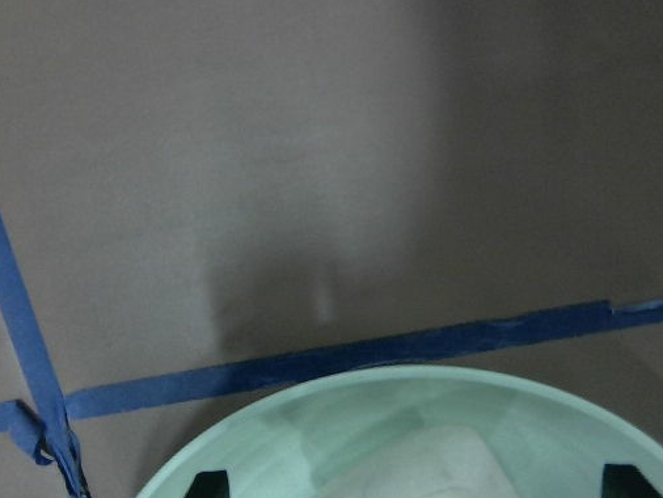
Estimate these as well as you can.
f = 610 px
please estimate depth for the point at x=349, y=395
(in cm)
about 18.1 centimeters
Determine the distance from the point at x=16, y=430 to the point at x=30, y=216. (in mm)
about 71 millimeters
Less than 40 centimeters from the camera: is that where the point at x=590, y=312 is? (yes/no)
yes
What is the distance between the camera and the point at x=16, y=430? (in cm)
about 20.1 centimeters
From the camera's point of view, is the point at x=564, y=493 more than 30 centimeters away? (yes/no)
no
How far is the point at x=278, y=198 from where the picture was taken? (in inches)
about 7.0 inches
